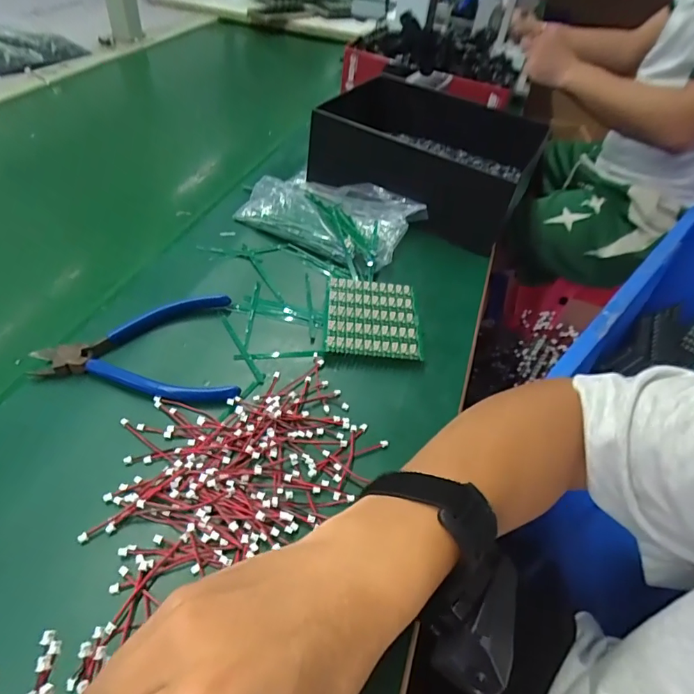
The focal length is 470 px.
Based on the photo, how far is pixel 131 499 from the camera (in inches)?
11.09

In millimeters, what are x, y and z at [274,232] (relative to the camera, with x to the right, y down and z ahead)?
(-76, -119, 491)

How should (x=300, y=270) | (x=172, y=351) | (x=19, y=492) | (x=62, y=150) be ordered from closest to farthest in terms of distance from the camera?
(x=19, y=492)
(x=172, y=351)
(x=300, y=270)
(x=62, y=150)

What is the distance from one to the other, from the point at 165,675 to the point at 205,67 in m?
1.46

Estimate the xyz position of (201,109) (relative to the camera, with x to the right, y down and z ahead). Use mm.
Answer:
(-417, -681, 1356)

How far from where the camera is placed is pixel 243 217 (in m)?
0.50

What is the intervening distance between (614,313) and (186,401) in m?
0.45

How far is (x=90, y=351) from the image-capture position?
0.35 metres

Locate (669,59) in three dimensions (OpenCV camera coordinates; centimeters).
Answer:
(58.7, -52.3, 85.9)

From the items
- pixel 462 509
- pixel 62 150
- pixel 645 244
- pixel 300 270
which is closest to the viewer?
pixel 462 509

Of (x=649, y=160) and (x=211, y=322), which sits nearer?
(x=211, y=322)

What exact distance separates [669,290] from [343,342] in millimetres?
677

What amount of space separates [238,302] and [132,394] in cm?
12.2

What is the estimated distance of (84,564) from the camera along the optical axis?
0.26 metres

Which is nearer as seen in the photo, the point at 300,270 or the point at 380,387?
the point at 380,387

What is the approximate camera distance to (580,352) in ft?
1.63

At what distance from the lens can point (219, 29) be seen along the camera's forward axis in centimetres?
122.1

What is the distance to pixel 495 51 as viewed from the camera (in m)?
0.77

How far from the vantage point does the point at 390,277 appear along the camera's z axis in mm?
466

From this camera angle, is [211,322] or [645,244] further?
[645,244]

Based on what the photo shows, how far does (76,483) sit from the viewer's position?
28.8 centimetres

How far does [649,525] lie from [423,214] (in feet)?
1.16

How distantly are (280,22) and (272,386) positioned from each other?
3.836 feet
